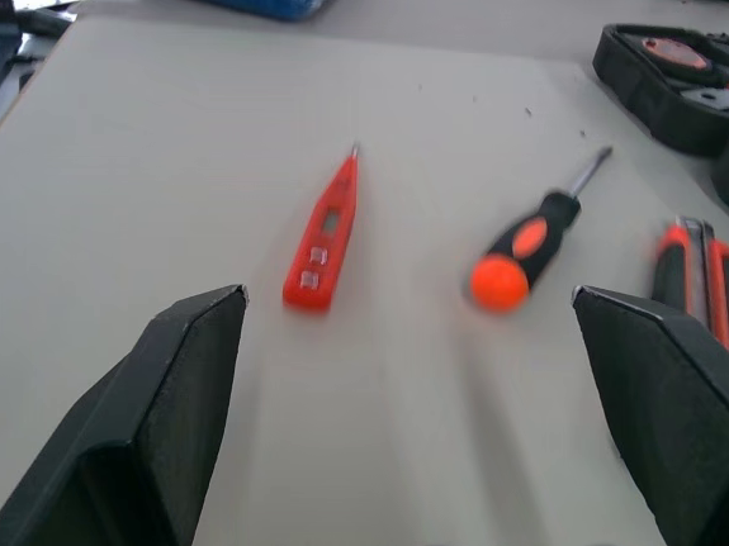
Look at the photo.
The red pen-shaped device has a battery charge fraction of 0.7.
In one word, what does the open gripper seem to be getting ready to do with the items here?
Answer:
Grasping
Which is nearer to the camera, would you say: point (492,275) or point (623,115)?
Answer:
point (492,275)
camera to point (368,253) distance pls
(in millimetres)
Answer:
202
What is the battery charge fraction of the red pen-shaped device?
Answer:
0.7
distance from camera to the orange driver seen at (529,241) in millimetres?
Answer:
198
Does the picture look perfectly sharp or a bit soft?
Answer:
A bit soft
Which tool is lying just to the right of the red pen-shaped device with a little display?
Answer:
The black and orange screwdriver
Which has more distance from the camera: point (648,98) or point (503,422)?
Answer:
point (648,98)
